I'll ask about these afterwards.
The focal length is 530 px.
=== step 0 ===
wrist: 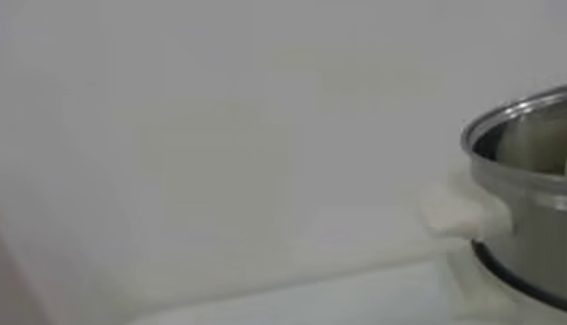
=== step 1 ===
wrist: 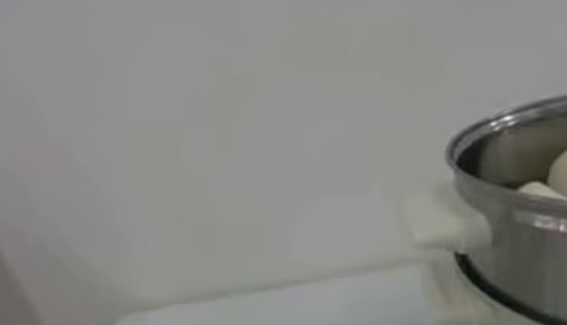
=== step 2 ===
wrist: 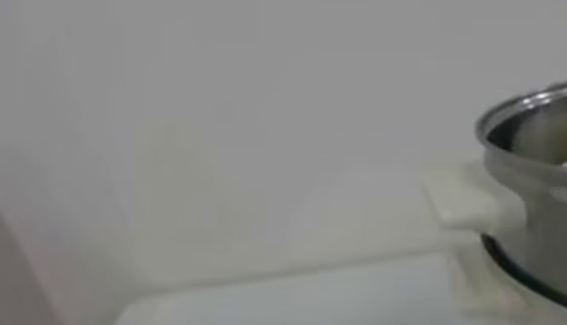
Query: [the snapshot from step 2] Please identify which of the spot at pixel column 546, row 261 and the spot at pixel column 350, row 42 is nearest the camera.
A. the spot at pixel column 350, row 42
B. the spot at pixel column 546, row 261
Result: B.
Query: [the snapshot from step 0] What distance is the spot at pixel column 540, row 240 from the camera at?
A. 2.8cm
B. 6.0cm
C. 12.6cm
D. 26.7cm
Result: D.
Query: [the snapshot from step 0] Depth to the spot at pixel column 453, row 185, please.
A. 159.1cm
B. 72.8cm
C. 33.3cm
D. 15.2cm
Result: C.
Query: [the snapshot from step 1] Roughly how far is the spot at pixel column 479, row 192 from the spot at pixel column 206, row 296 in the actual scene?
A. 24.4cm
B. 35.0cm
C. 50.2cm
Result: C.
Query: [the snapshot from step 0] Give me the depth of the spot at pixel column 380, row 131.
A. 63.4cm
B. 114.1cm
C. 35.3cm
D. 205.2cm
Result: A.
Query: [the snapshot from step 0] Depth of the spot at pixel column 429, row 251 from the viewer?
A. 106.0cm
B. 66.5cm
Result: B.
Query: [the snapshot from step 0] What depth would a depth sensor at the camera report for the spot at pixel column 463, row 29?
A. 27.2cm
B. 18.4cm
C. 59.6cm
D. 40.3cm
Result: C.
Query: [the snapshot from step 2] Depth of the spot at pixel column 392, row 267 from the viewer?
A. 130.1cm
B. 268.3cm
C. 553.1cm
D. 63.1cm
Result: D.
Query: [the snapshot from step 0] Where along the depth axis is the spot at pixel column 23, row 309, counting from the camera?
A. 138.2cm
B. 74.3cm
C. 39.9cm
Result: B.
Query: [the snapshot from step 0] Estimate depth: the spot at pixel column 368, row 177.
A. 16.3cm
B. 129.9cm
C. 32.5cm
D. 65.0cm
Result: D.
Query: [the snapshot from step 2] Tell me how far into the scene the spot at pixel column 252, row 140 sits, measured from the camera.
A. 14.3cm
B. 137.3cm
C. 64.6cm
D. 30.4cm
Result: C.
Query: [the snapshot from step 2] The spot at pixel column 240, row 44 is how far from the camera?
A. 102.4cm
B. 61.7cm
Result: B.
